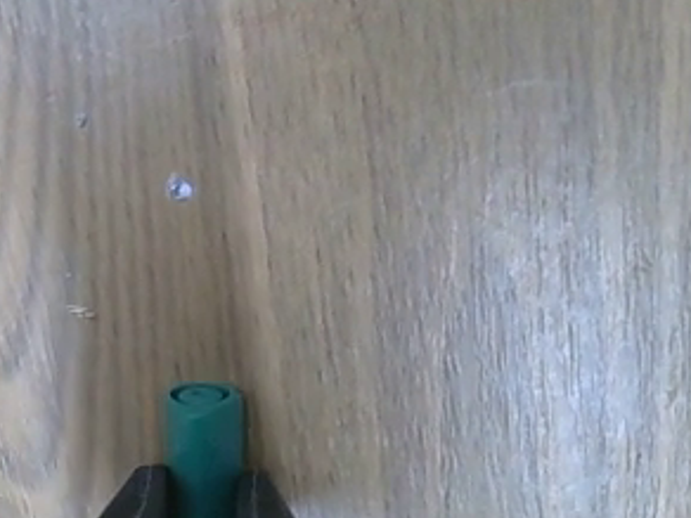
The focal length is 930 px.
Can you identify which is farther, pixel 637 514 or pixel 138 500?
pixel 637 514

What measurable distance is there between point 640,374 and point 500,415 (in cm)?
2.2

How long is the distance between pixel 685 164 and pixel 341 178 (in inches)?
1.93

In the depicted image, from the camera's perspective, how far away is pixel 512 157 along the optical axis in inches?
5.46

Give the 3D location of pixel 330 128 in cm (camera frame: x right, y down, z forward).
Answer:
(-0.3, -1.8, 13.6)

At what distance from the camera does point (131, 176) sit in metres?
0.14

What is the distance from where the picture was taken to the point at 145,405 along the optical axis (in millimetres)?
144

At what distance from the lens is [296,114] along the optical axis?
135mm

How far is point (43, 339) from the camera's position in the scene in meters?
0.14

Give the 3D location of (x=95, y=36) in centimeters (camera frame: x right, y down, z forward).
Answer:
(-3.5, -3.1, 13.1)

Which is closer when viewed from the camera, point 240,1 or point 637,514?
point 240,1

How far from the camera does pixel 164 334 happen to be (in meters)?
0.14

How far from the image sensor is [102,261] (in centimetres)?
13.9

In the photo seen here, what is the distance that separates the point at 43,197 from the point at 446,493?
7.9 cm

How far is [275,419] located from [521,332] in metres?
0.04

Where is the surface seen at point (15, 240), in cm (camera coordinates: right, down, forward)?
(-5.0, -0.3, 13.7)

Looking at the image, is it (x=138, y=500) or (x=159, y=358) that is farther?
(x=159, y=358)

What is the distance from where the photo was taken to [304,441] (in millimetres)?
147

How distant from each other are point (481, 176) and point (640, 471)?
5.5 cm

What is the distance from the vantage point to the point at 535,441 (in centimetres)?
14.9

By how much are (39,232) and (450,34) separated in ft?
0.22
